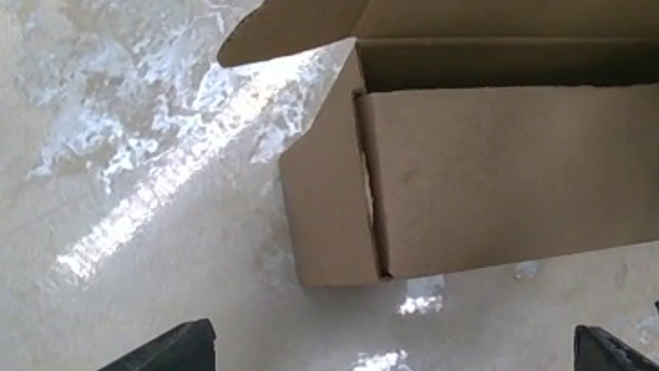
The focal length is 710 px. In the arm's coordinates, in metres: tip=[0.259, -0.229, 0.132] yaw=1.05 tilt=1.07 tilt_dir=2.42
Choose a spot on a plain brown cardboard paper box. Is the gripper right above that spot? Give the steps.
Plain brown cardboard paper box: pixel (549, 93)
Spot straight below the gripper: (290, 346)
Gap right in the picture ≈ 0.053 m
Gap up in the picture ≈ 0.070 m
Picture right, in the arm's axes = (cos(yaw), sin(yaw)) = (cos(1.05), sin(1.05)) = (0.498, 0.867)
Picture up, in the arm's axes = (-sin(yaw), cos(yaw)) = (-0.867, 0.498)
Move = gap right × picture right + gap up × picture up = 0.053 × (0.498, 0.867) + 0.070 × (-0.867, 0.498) = (-0.034, 0.081) m
Goal = tip + move = (0.259, -0.229) + (-0.034, 0.081) = (0.225, -0.148) m
Distance to move = √((-0.034)² + 0.081²) = 0.088 m
Lined up (within 0.02 m)? 0.088 ≥ 0.02, so no
